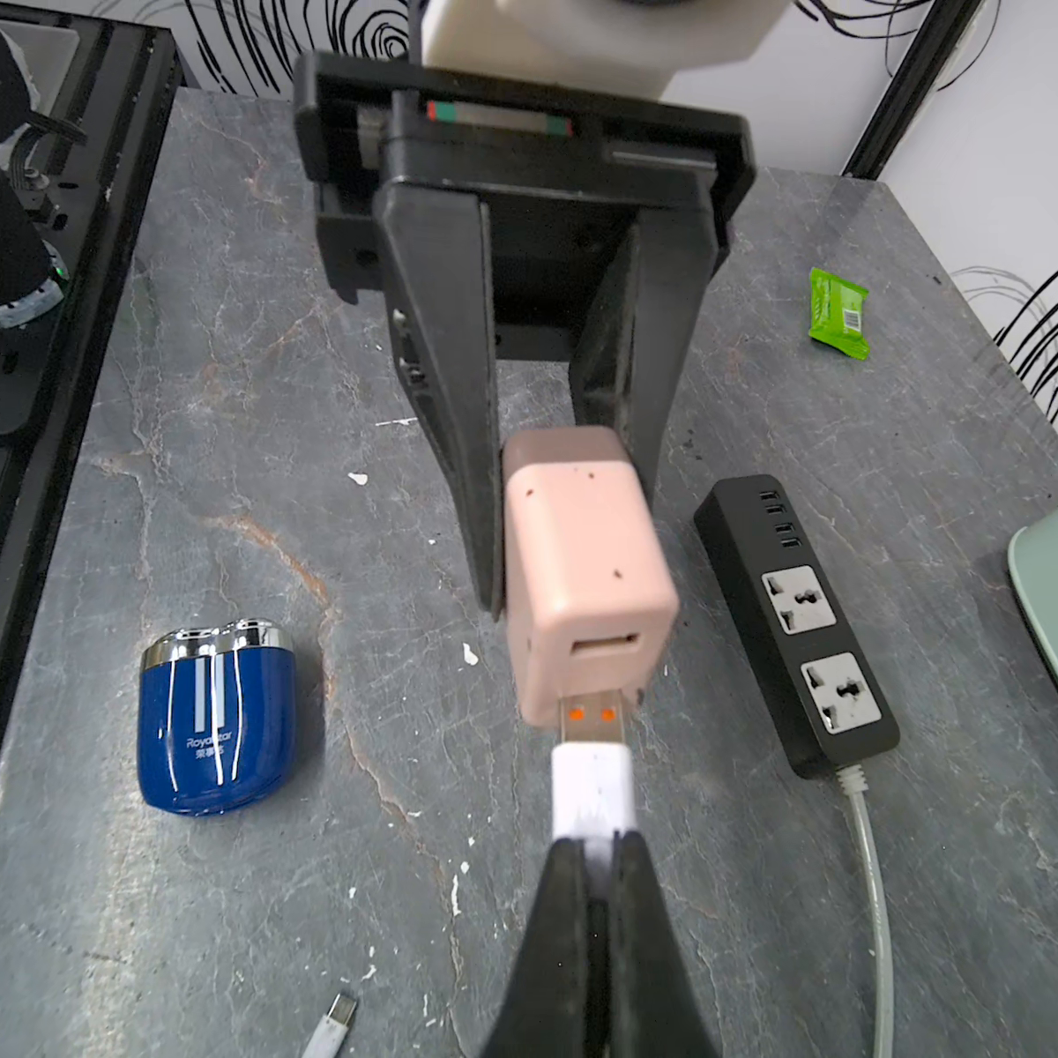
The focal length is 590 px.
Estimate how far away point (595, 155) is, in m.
0.128
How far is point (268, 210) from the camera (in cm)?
42.6
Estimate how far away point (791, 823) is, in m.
0.296
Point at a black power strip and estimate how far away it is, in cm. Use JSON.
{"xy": [825, 699], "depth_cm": 29.8}
